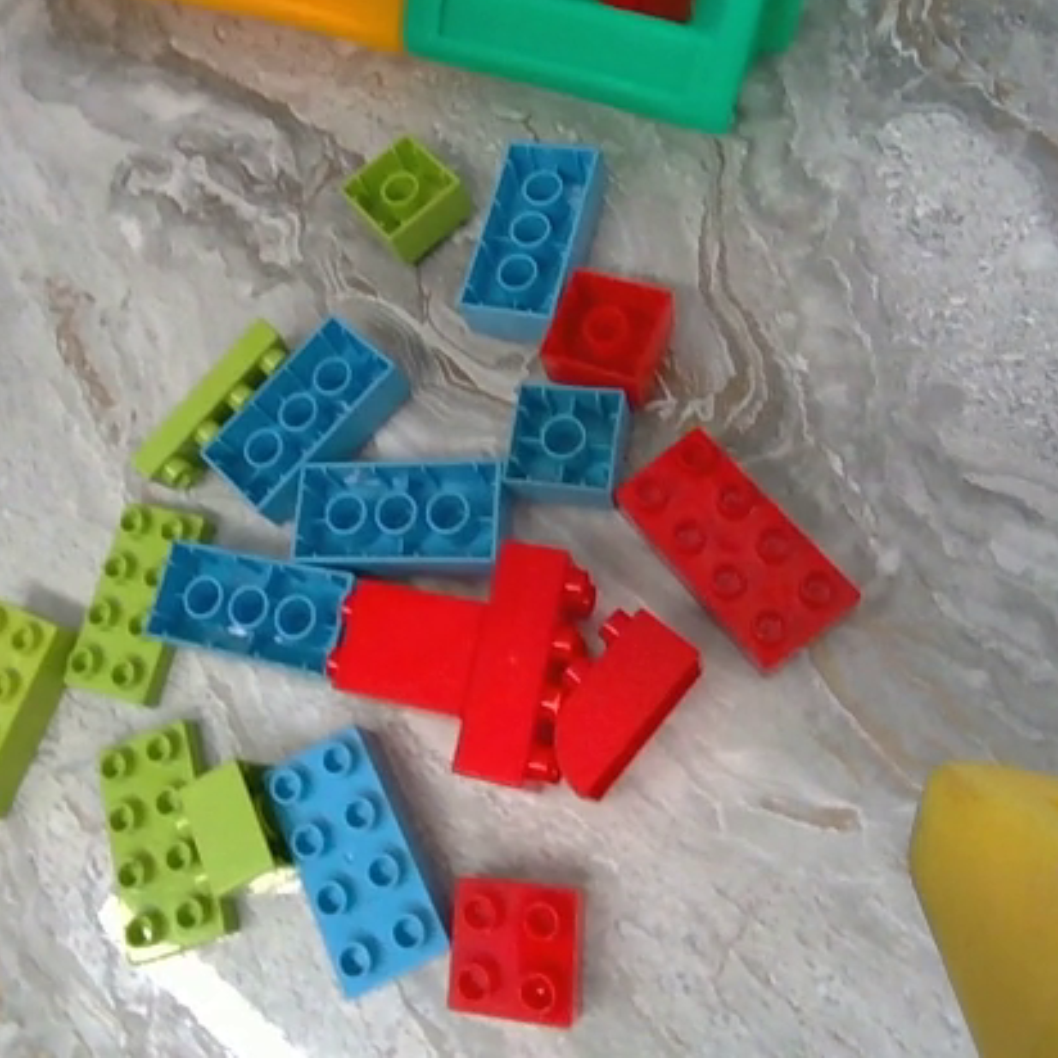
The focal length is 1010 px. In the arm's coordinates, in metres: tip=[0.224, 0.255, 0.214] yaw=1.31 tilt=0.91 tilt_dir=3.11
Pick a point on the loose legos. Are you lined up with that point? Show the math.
Loose legos: pixel (399, 514)
Where the gripper would land if lowered vertically: (637, 873)
Offset right in the image ≈ -0.060 m
Offset up in the image ≈ 0.103 m
Image right, in the arm's axes = (cos(yaw), sin(yaw)) = (cos(1.31), sin(1.31)) = (0.258, 0.966)
Image up, in the arm's axes = (-sin(yaw), cos(yaw)) = (-0.966, 0.258)
Move = offset right × image right + offset up × image up = -0.060 × (0.258, 0.966) + 0.103 × (-0.966, 0.258) = (-0.115, -0.031) m
Target = tip + move = (0.224, 0.255) + (-0.115, -0.031) = (0.109, 0.224) m
Length of the move = √((-0.115)² + (-0.031)²) = 0.119 m
Lined up (within 0.02 m)? 0.119 ≥ 0.02, so no
